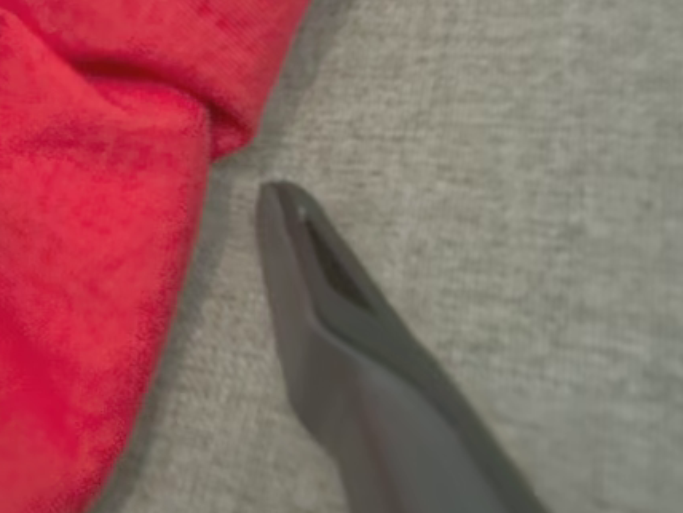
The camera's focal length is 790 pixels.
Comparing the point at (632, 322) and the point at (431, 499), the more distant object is the point at (632, 322).
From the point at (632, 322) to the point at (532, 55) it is 4 cm.
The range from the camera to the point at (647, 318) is 10 cm.
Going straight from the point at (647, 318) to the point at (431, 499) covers 4 cm.
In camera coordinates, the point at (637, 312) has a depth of 10 cm.
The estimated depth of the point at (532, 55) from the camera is 12 cm.
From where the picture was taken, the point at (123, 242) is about 10 cm away.
